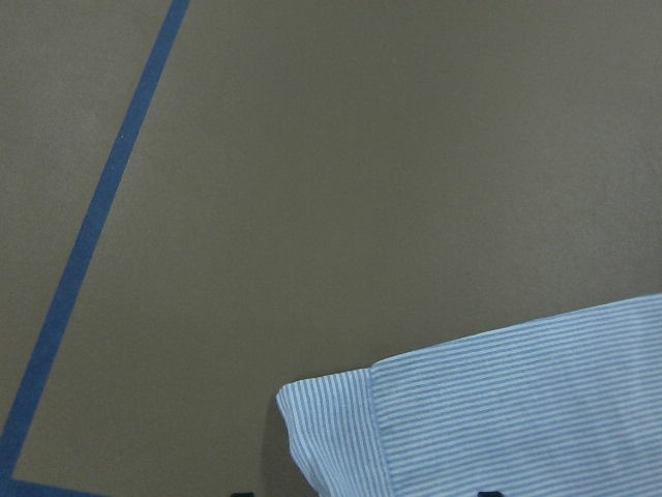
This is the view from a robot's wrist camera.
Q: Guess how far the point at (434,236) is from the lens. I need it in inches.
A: It's 9.2 inches away.
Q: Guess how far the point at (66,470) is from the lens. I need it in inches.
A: It's 7.4 inches away.
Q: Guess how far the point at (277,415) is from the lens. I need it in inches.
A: It's 7.9 inches away.
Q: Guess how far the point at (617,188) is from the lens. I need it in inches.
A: It's 9.8 inches away.
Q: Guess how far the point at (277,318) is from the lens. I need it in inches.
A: It's 8.4 inches away.
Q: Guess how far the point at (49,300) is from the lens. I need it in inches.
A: It's 8.3 inches away.
